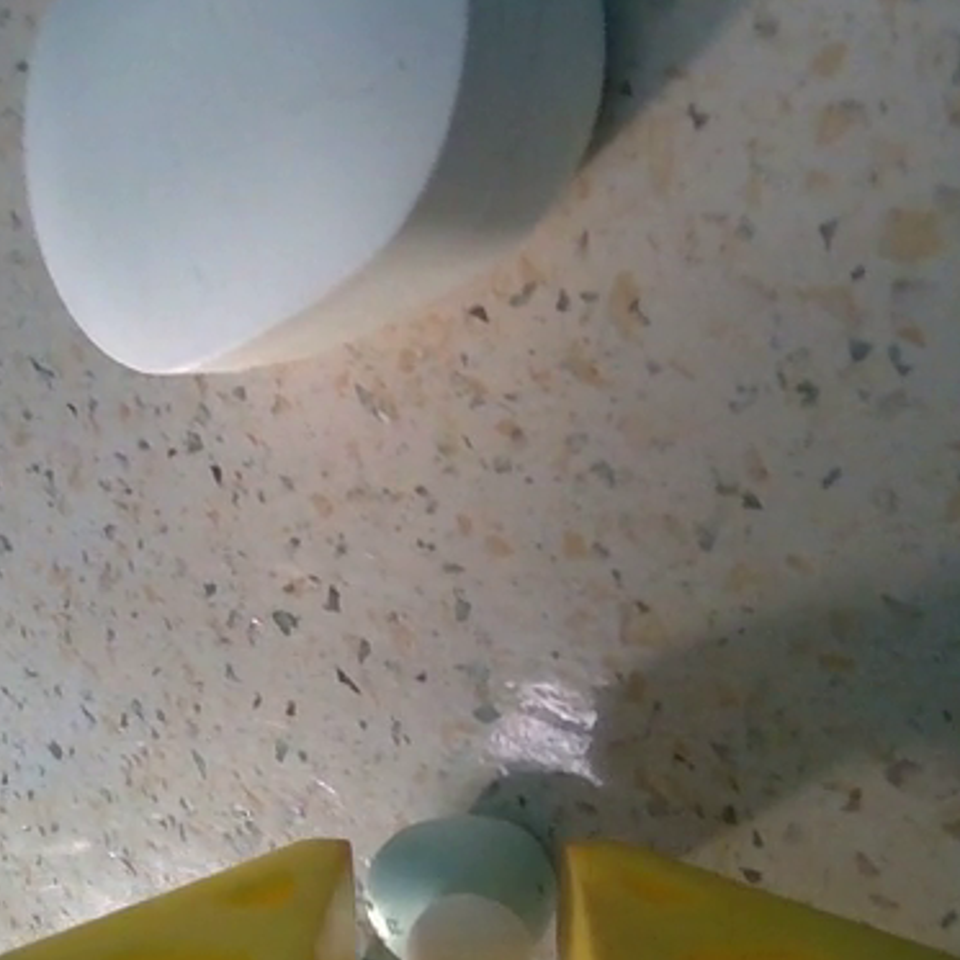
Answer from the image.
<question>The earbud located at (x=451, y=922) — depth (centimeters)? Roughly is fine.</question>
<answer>Roughly 9 centimeters from the viewpoint.</answer>
